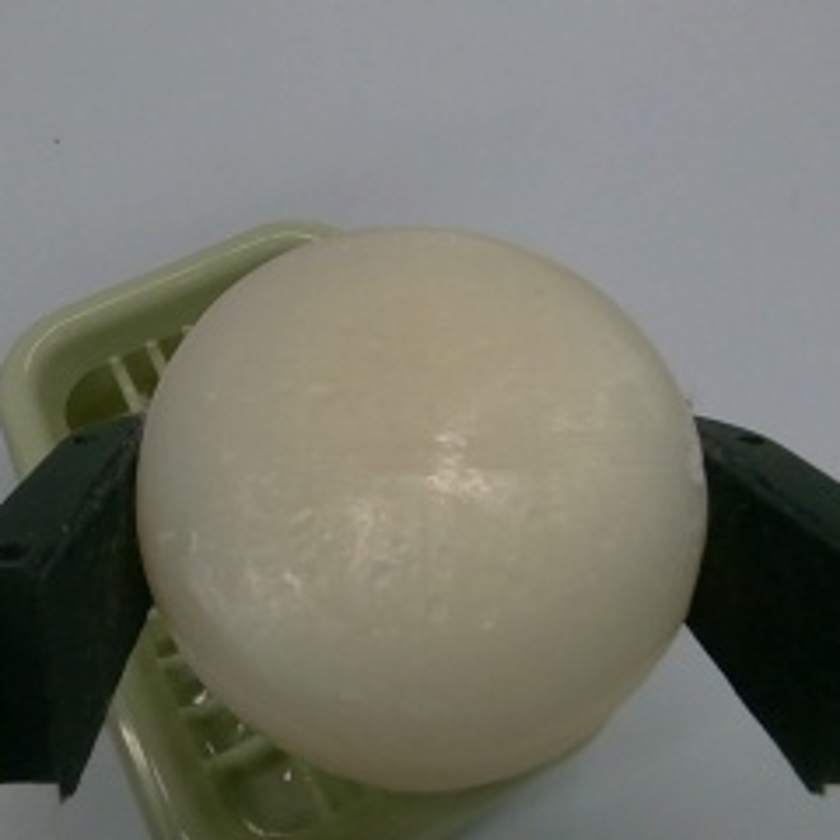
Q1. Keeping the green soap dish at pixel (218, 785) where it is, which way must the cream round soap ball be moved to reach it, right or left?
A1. left

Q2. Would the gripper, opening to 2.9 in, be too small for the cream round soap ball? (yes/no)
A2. no

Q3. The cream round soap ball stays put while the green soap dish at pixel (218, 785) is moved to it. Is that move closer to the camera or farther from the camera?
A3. closer

